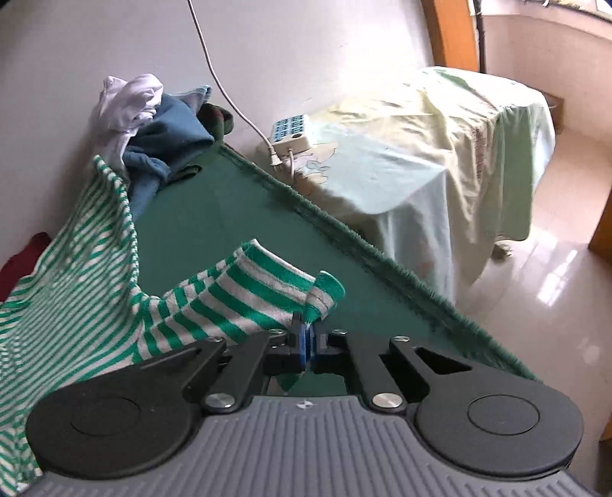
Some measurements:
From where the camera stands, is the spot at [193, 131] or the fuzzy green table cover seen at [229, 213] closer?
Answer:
fuzzy green table cover seen at [229, 213]
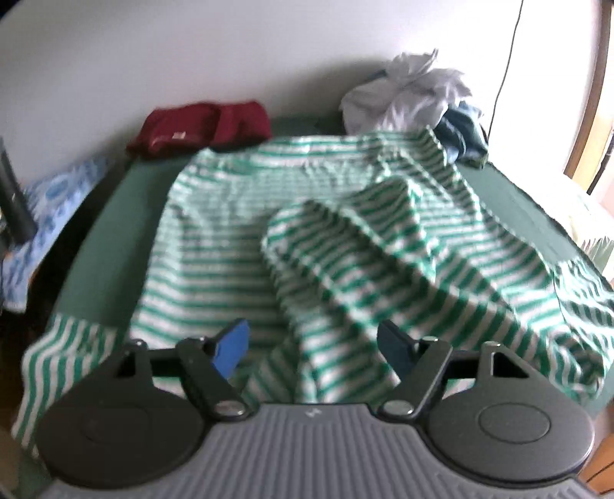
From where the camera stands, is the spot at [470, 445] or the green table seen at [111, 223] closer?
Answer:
spot at [470, 445]
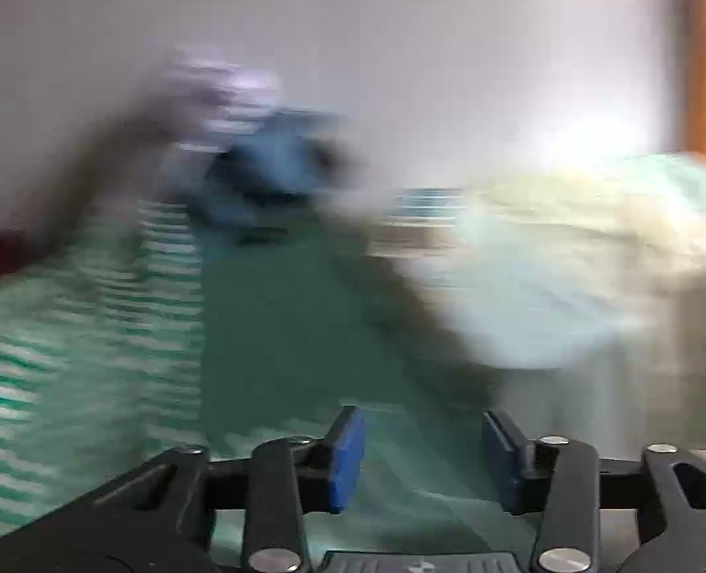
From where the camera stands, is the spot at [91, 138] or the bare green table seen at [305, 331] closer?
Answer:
bare green table seen at [305, 331]
